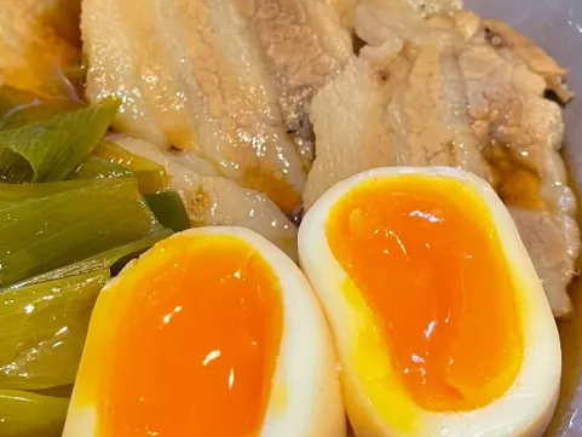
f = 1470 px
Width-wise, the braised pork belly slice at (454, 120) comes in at 4.8 cm.
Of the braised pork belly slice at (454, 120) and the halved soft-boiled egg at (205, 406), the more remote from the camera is the braised pork belly slice.
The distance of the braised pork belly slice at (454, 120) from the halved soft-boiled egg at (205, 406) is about 7.7 cm.
